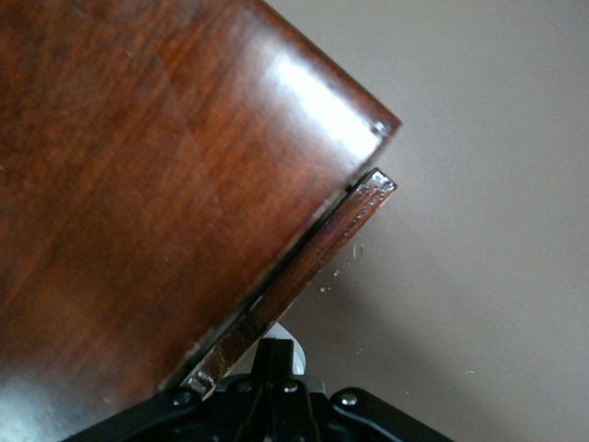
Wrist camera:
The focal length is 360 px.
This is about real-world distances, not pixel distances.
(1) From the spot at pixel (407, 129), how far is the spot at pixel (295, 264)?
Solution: Roughly 22.1 cm
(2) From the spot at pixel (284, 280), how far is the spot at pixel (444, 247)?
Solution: Roughly 21.9 cm
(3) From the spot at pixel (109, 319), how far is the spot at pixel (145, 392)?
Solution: Roughly 2.6 cm
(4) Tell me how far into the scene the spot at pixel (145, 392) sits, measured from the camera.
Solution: Roughly 11.1 cm
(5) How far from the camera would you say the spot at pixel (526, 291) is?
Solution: Roughly 29.0 cm
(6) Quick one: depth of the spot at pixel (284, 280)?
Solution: Roughly 11.9 cm
